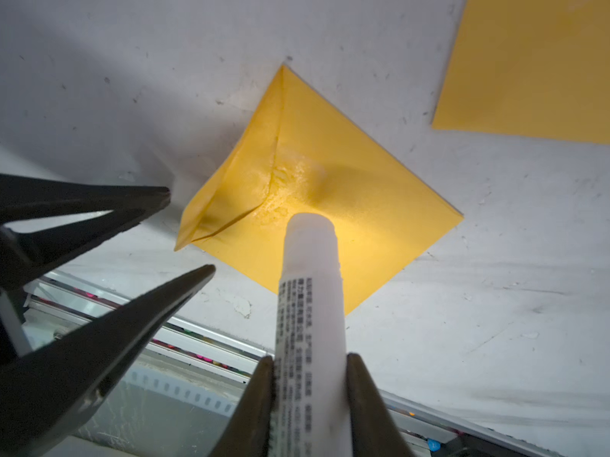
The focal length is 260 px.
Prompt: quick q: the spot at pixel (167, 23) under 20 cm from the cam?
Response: yes

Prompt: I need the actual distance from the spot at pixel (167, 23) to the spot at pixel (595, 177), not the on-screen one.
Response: I'd say 19.3 cm.

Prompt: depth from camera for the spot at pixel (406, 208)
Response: I'd say 13.0 cm.

